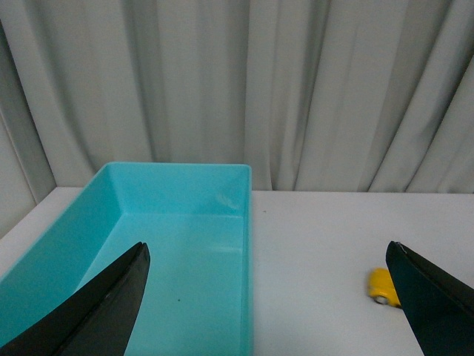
| jaw tip to the turquoise bin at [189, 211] distance | 42 centimeters |
